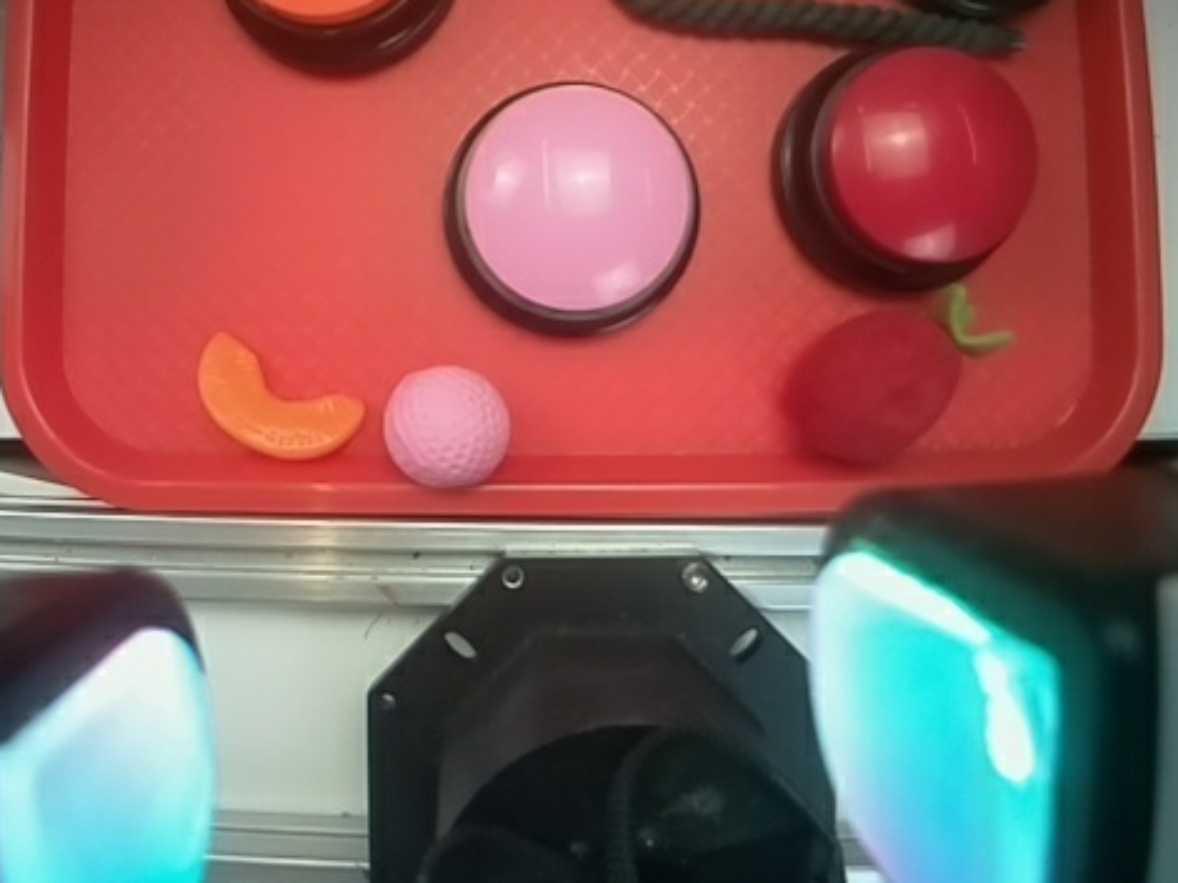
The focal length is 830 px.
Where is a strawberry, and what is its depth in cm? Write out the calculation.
Pixel: (871, 381)
Opposite edges: (843, 326), (936, 420)
Apparent span = √((936 - 843)² + (420 - 326)²) = 132 px
True span ≈ 4.1 cm
Depth = focal length × true span / apparent span = 830 × 4.1 / 132 = 25.8 cm
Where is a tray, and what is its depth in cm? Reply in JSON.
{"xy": [143, 216], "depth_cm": 29.0}
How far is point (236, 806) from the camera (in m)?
0.279
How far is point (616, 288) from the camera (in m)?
0.264
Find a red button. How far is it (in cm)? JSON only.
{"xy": [929, 158], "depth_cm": 25.7}
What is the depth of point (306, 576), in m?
0.282
